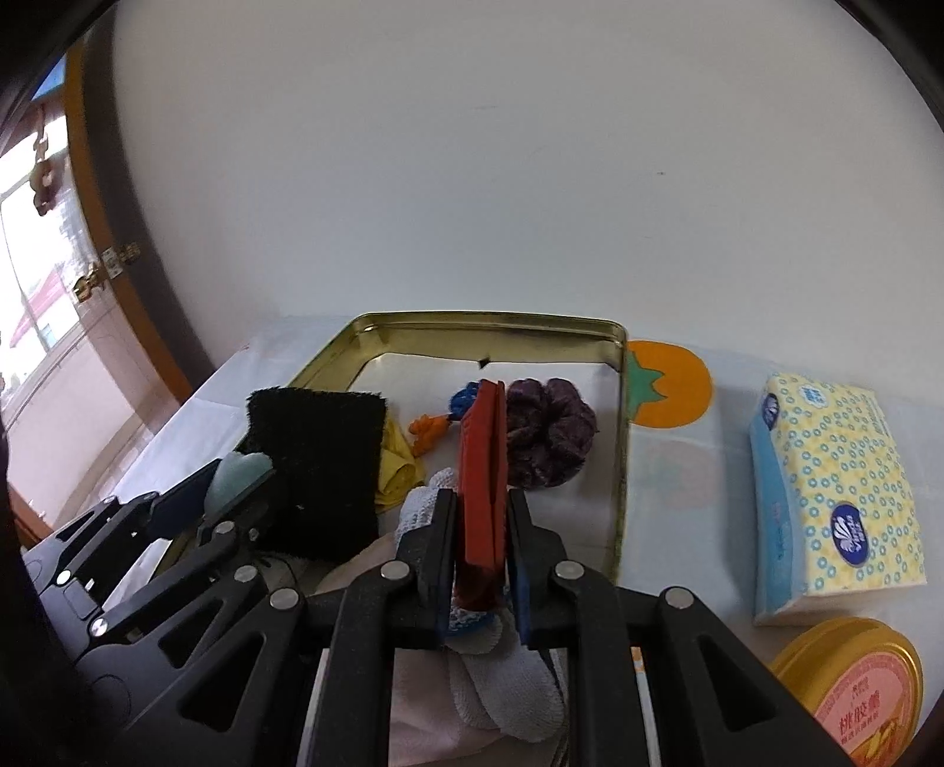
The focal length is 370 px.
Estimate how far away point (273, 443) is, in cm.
16.4
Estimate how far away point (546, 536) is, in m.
0.093
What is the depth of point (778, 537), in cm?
10.6
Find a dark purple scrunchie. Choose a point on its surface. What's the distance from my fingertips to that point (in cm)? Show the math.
Where the fingertips would meet: pixel (480, 507), depth ≈ 12.9 cm
Dark purple scrunchie: pixel (552, 427), depth ≈ 16.8 cm
Forward = object depth - fingertip depth = 16.8 - 12.9 = 3.9 cm
Right of the fingertips ≈ 3.4 cm
Down from the fingertips ≈ -2.7 cm
Total distance = √(forward² + right² + down²) = √(3.9² + 3.4² + (-2.7)²) = 5.8 cm
